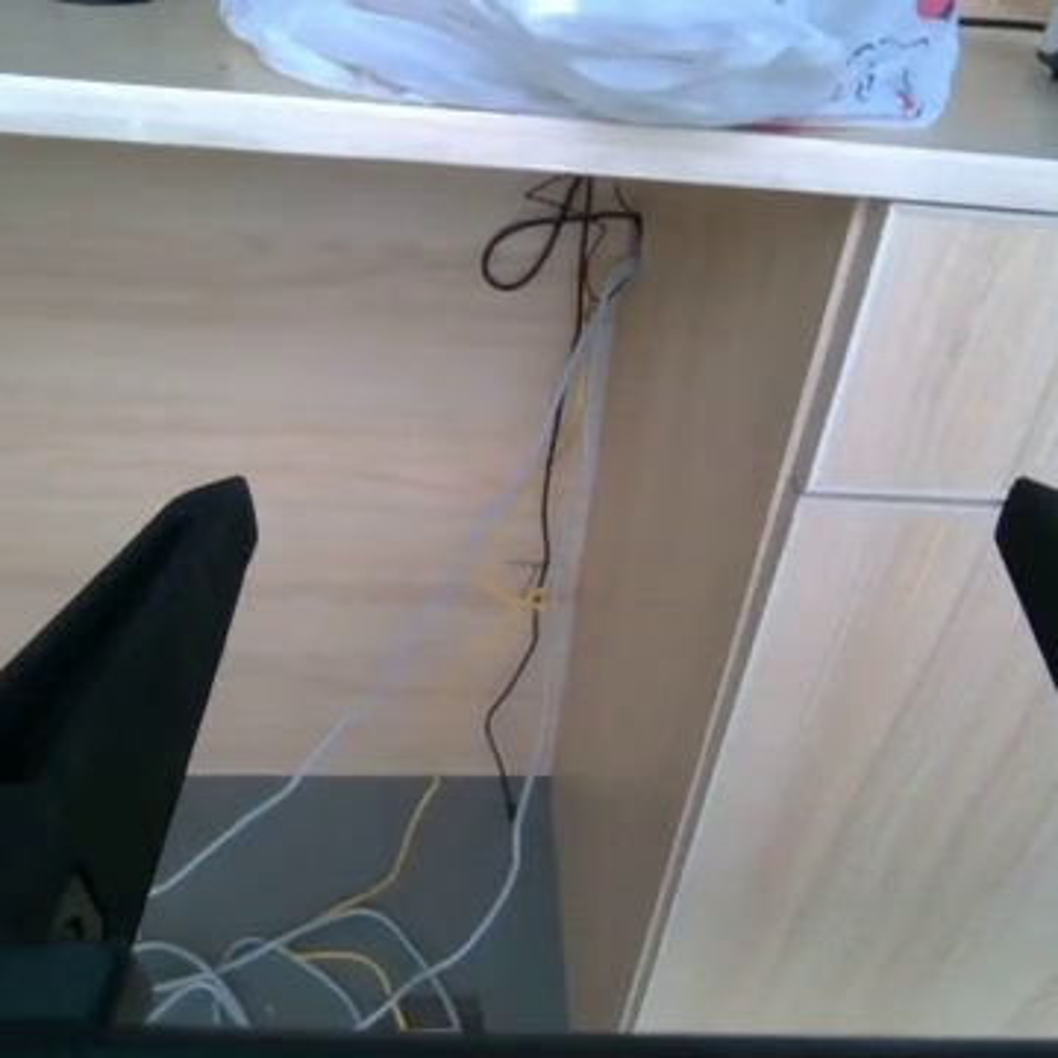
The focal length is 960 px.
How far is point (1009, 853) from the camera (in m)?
0.637
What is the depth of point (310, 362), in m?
0.875
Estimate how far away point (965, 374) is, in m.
0.395
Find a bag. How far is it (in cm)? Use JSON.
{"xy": [624, 54], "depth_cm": 26.3}
